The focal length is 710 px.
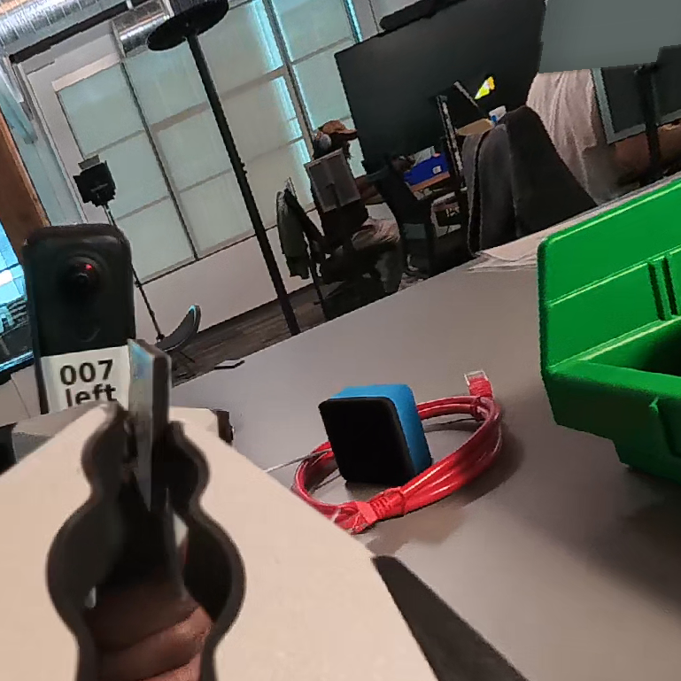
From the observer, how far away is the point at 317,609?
85 mm

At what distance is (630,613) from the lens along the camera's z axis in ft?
0.808

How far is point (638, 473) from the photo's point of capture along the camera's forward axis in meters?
0.335

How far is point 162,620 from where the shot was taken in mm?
232
